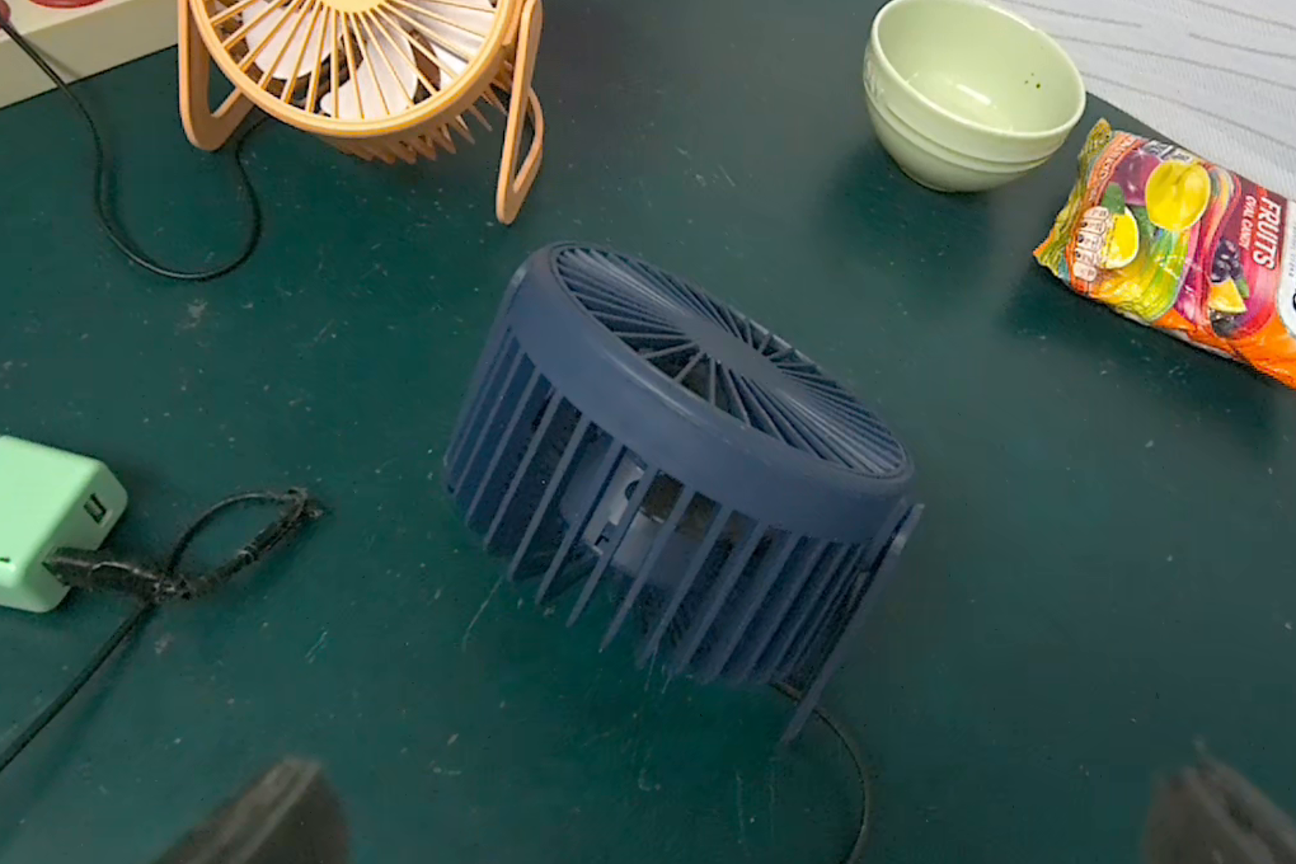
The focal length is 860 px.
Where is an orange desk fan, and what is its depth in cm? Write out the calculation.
Position in the image: (360, 6)
Edges: (179, 10), (541, 10)
Size in the image = 541 - 179 = 362 px
Real size ≈ 14.0 cm
Distance from the camera = focal length · real size / size in the image = 860 · 14.0 / 362 = 33.3 cm
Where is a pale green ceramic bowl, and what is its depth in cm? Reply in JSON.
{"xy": [970, 80], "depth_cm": 49.9}
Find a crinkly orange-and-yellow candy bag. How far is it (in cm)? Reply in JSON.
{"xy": [1181, 244], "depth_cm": 43.0}
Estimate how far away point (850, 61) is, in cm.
55.0
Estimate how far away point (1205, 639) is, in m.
0.35
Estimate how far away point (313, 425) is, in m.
0.32
